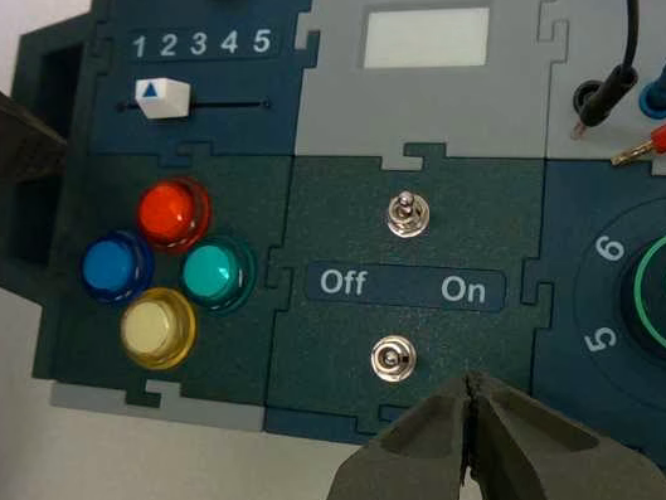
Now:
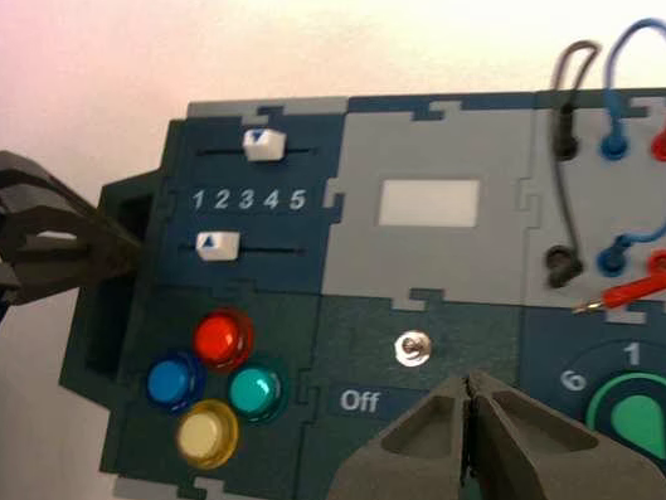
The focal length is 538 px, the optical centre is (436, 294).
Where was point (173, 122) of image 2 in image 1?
out of view
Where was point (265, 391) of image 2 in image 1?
[226, 273]
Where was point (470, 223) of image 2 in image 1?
[478, 61]
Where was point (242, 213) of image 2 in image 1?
[194, 60]
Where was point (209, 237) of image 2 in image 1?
[151, 85]
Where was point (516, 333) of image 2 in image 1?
[538, 193]
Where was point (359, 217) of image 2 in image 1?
[339, 59]
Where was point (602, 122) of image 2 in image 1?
out of view
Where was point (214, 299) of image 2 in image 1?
[162, 166]
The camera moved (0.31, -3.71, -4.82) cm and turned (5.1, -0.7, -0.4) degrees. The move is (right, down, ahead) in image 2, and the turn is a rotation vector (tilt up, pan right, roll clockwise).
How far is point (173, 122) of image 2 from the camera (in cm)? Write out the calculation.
Same point in image 1: out of view, so can't triangulate
Estimated depth ≈ 30.9 cm
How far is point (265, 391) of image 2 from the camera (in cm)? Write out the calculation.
Same point in image 1: (226, 273)
Lens distortion: small
Without the rotation = (226, 273) rotated by (-5.1, 0.7, 0.4) degrees = (233, 319)
Parallax in y = 319 - 391 = -72 px
Pixels from centre = 319 - 294 = 25 px
Depth = (focal length · move down - pixels from centre · move ahead) / parallax = (538 · (-3.71) - 25 · (-4.82)) / (-72) = (-1995.98 - (-120.5)) / (-72) = -1875.48 / (-72) = 26.0 cm
